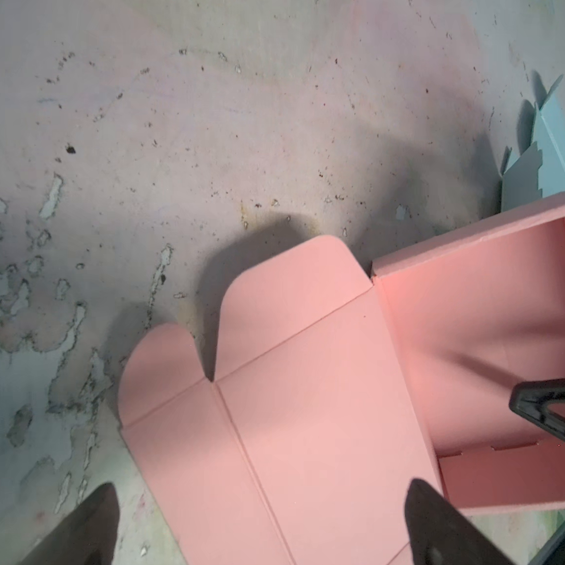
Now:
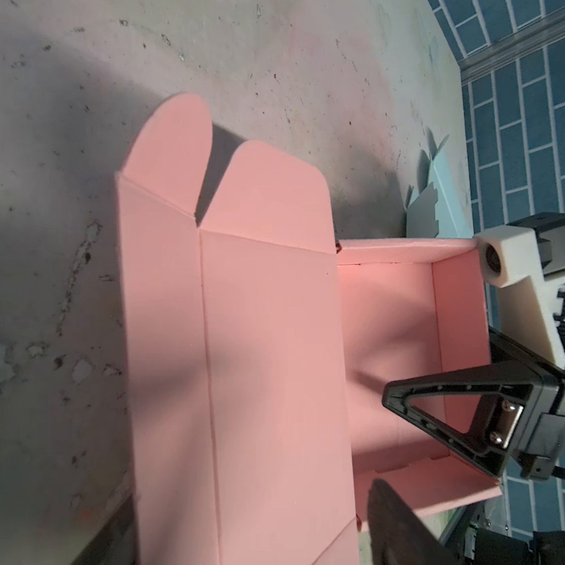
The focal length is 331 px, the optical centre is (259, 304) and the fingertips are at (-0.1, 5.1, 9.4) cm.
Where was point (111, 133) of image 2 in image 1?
[176, 162]
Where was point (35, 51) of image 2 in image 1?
[111, 102]
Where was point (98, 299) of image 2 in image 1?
[174, 314]
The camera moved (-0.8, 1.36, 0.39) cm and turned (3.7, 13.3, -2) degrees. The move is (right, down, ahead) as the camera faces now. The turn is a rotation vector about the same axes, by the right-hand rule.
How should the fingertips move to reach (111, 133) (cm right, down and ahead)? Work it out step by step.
In image 1: (176, 162)
Lens distortion: small
Without the rotation = (176, 162) rotated by (-3.7, -13.3, 2) degrees = (96, 171)
Parallax in y = 171 - 133 = 38 px
Pixels from centre = 171 - 304 = -133 px
Depth = (focal length * move down - pixels from centre * move ahead) / parallax = (331 * 1.36 - (-133) * 0.39) / 38 = (450.16 - (-51.87)) / 38 = 502.03 / 38 = 13.2 cm
Right of the camera ~ -5.9 cm
Down from the camera ~ -6.4 cm
From the fingertips = (right, down, depth) - fingertips = (-5.9, -6.4, 13.2) - (-0.1, 5.1, 9.4) = (-5.8, -11.5, 3.8) cm
Would the fingertips close on that exact spot? no
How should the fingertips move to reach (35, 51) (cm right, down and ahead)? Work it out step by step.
In image 1: (111, 102)
Lens distortion: small
Without the rotation = (111, 102) rotated by (-3.7, -13.3, 2) degrees = (23, 98)
Parallax in y = 98 - 51 = 47 px
Pixels from centre = 98 - 304 = -206 px
Depth = (focal length * move down - pixels from centre * move ahead) / parallax = (331 * 1.36 - (-206) * 0.39) / 47 = (450.16 - (-80.34)) / 47 = 530.5 / 47 = 11.3 cm
Right of the camera ~ -7.6 cm
Down from the camera ~ -8.1 cm
From the fingertips = (right, down, depth) - fingertips = (-7.6, -8.1, 11.3) - (-0.1, 5.1, 9.4) = (-7.5, -13.2, 1.9) cm
Would the fingertips close on that exact spot? no
